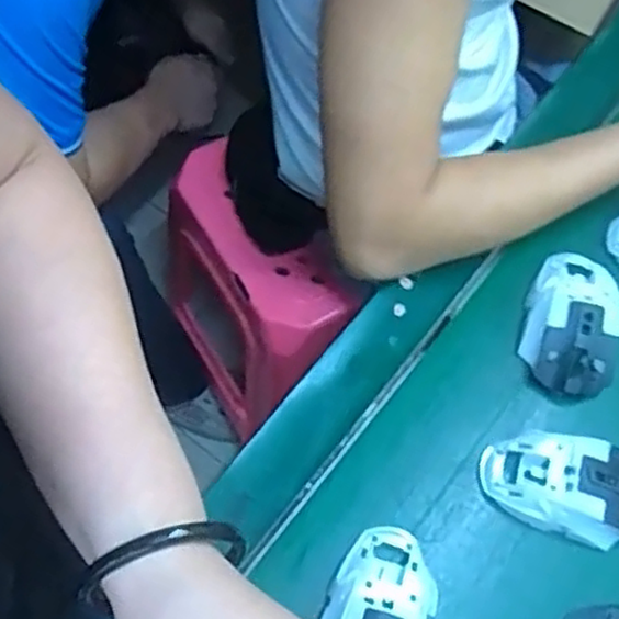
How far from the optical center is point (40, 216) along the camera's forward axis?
337 millimetres

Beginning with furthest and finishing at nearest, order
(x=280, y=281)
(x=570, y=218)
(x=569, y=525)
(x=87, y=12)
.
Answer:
(x=280, y=281)
(x=87, y=12)
(x=570, y=218)
(x=569, y=525)

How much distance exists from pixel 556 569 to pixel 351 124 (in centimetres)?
32.5

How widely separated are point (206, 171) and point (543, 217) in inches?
19.99

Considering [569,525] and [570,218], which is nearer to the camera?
[569,525]

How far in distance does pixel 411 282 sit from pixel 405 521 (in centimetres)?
18.1

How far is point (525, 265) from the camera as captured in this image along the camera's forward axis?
0.622 metres

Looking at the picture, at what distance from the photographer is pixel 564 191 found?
57.5cm

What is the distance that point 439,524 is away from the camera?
54.2cm

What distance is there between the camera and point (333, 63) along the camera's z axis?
525 millimetres

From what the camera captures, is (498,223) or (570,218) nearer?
(498,223)

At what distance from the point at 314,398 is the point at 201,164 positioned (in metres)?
0.490

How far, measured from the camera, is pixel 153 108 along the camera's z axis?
39.20 inches

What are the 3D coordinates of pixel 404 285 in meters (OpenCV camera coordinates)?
(0.072, -0.017, 0.617)

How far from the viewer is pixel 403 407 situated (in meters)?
0.581

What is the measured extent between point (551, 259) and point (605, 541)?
211 mm

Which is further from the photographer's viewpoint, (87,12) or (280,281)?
(280,281)

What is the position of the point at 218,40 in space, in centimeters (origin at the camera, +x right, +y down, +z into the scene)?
(-12.5, -37.0, 112.6)

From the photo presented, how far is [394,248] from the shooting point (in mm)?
571

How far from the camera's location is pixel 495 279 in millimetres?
619

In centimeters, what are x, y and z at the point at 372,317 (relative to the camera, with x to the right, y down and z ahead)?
(4.7, 0.7, 60.7)

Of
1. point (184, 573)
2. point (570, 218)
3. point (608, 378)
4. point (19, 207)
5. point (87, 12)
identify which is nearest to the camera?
point (184, 573)

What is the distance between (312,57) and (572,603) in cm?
44.2
